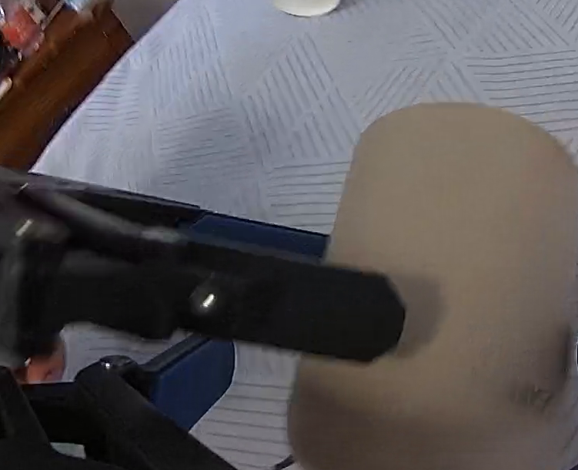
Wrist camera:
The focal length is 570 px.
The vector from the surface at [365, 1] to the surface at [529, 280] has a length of 24.0 centimeters.
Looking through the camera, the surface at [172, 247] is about 9.8 centimeters away.
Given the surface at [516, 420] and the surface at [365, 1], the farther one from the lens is the surface at [365, 1].
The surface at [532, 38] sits 24.0 centimeters from the camera.
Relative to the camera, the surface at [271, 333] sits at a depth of 10.2 centimeters.
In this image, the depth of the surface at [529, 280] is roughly 11.5 centimeters.
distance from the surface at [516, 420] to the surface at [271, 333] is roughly 4.9 centimeters
